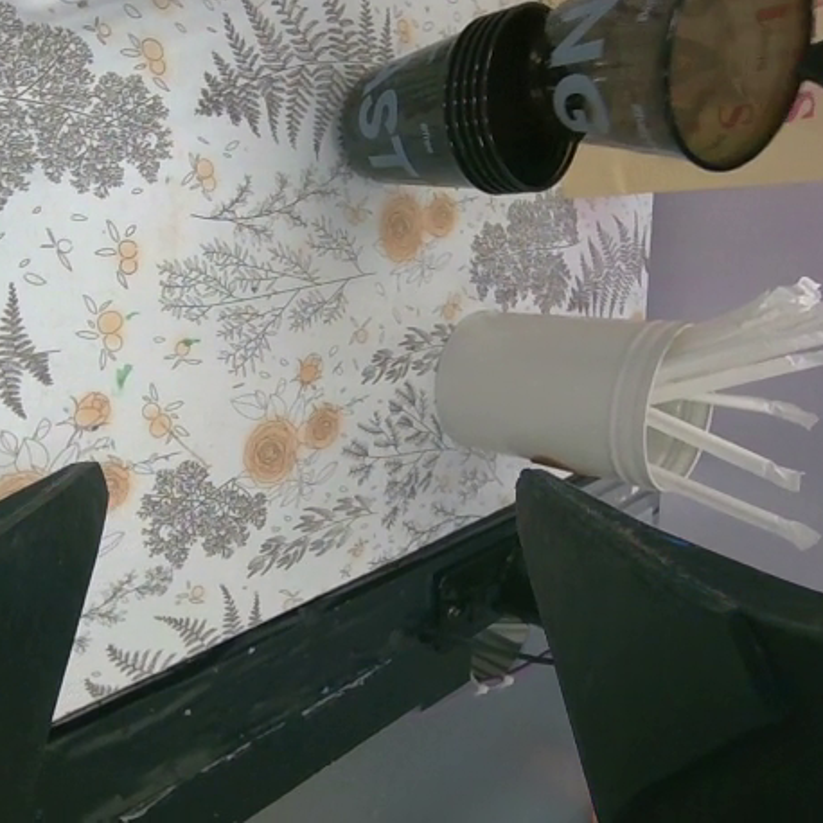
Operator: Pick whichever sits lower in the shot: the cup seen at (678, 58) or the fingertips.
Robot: The fingertips
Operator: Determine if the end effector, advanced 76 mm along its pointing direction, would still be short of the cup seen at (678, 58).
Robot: Yes
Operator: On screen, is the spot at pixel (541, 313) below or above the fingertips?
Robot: Above
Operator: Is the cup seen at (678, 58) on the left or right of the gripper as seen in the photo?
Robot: Right
